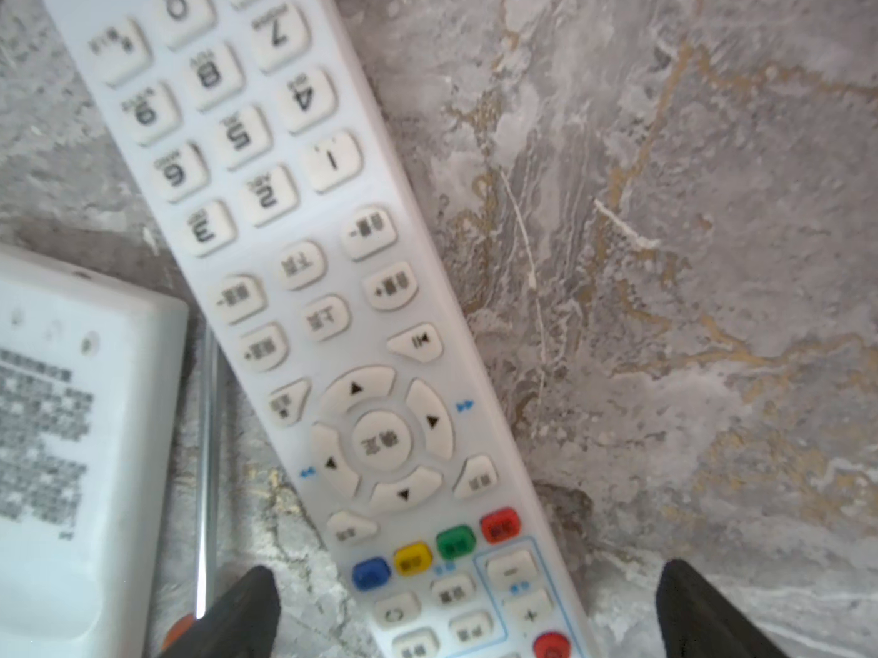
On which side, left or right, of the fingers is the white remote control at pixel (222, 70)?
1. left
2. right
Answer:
1
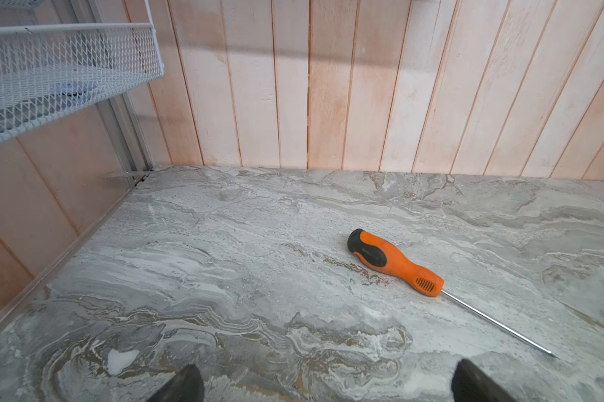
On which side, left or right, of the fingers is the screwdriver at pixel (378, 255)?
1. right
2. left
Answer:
1
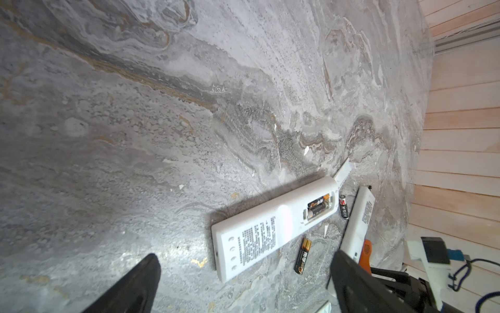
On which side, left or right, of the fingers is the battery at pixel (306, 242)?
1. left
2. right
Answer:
2
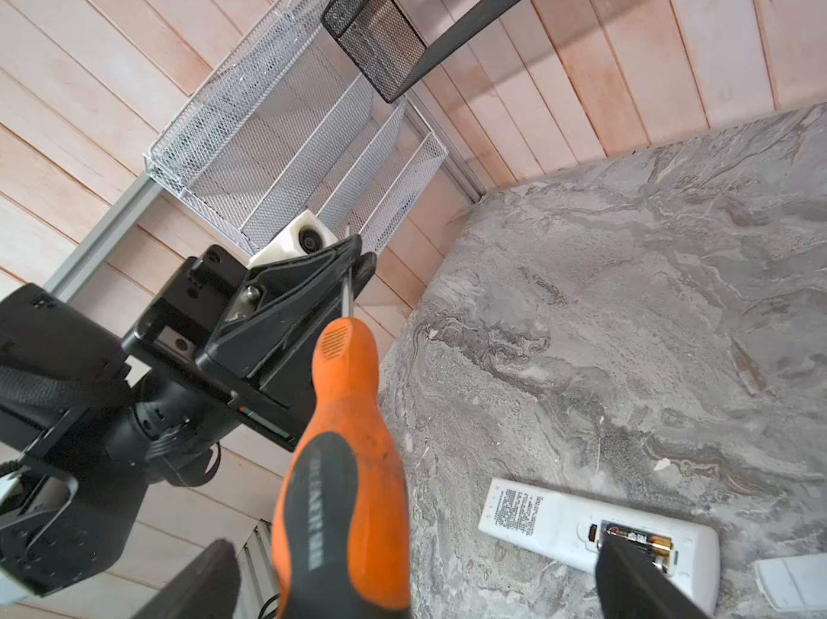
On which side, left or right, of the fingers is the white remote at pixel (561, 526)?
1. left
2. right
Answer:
2
